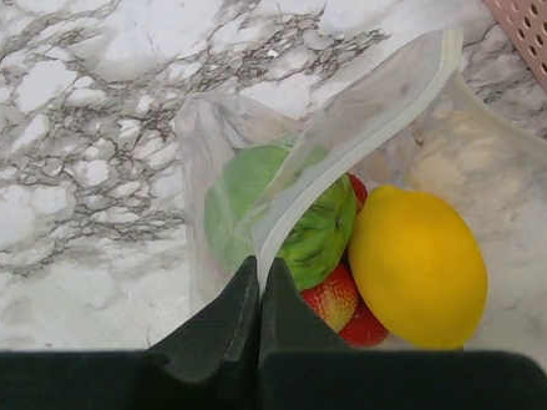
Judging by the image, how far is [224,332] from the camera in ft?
0.286

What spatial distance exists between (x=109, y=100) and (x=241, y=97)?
0.374ft

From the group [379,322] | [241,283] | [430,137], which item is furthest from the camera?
[430,137]

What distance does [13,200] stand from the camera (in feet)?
1.350

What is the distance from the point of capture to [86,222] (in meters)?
0.395

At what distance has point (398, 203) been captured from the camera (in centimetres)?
24.6

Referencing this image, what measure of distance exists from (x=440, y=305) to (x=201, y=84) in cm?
26.4

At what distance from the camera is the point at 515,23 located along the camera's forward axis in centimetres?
33.3

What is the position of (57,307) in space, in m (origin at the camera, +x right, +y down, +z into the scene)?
(-0.169, 0.080, 0.387)

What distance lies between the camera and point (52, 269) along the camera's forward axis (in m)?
0.393

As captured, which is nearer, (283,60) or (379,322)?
(379,322)

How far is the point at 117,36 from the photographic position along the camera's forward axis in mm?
421

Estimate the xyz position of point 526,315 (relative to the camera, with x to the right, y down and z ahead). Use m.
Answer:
(0.170, 0.075, 0.321)

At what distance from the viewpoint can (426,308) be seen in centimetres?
22.5

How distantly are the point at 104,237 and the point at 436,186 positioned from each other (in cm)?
25.8

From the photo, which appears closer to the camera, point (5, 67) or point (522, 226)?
point (522, 226)

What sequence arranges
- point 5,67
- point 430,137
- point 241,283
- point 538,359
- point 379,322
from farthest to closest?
1. point 5,67
2. point 430,137
3. point 538,359
4. point 379,322
5. point 241,283

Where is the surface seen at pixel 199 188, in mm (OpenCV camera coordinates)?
(-56, -12, 379)

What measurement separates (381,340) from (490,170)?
155 mm

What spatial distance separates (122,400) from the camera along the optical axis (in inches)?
1.26

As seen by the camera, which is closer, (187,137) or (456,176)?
(456,176)

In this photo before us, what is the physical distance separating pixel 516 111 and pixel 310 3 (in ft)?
0.590

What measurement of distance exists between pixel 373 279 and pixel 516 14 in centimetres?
22.0
